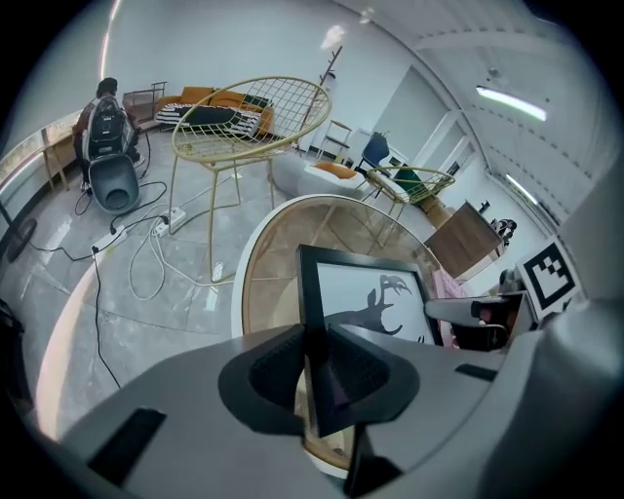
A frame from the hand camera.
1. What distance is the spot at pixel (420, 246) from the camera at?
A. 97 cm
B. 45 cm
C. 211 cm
B.
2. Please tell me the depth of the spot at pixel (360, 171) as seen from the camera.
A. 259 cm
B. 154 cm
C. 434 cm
A.
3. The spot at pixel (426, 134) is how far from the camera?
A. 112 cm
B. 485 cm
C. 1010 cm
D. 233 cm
D.
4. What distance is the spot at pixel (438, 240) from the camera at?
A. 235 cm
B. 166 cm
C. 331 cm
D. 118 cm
D.
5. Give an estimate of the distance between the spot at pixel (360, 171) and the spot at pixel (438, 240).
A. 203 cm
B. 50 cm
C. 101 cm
A.
